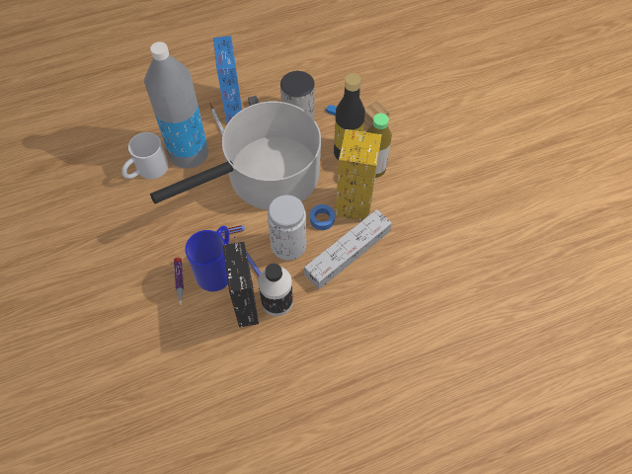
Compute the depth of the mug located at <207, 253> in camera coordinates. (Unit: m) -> 1.25 m
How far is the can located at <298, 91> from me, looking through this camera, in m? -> 1.35 m
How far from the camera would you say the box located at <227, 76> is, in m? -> 1.31 m
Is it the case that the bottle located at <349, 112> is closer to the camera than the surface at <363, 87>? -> yes
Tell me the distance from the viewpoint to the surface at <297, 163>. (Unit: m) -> 1.39 m
